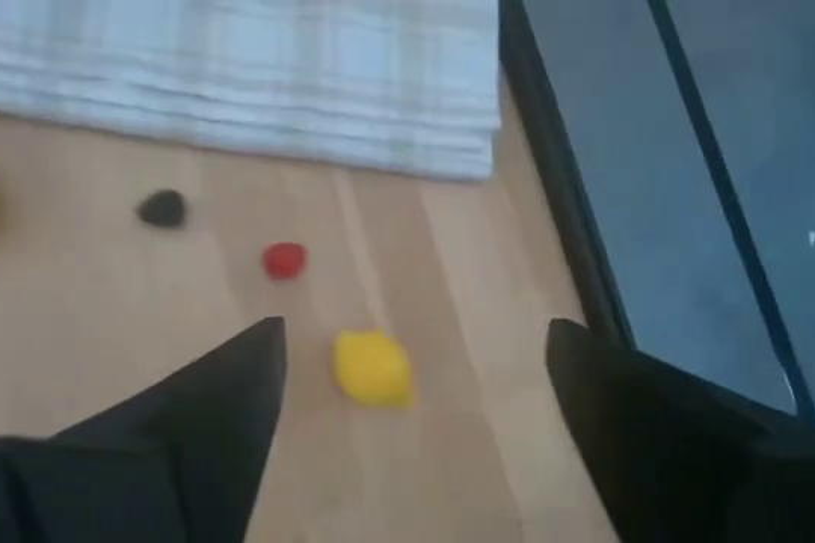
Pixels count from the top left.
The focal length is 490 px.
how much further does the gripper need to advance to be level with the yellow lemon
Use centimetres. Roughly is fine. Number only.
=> 16
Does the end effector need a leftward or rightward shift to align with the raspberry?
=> left
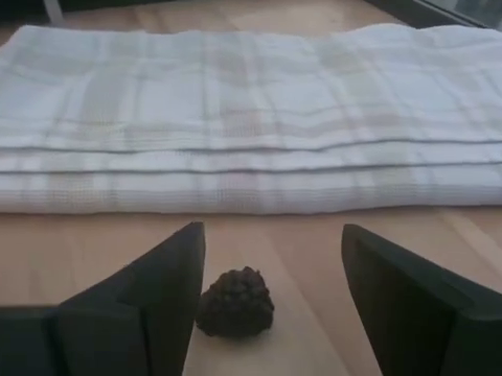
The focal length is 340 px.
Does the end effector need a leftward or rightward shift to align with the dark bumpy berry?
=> left
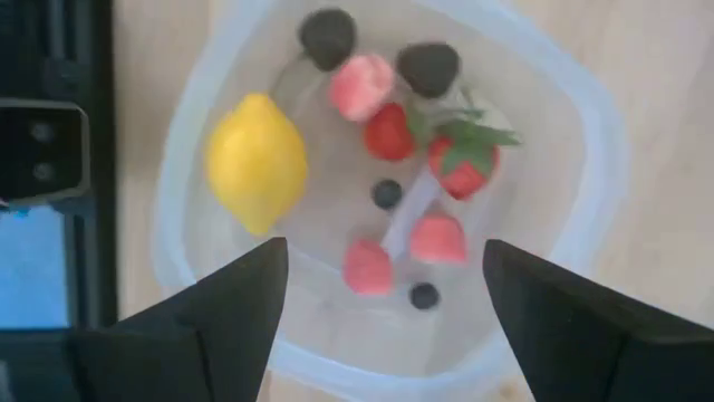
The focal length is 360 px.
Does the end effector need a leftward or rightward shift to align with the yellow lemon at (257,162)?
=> left
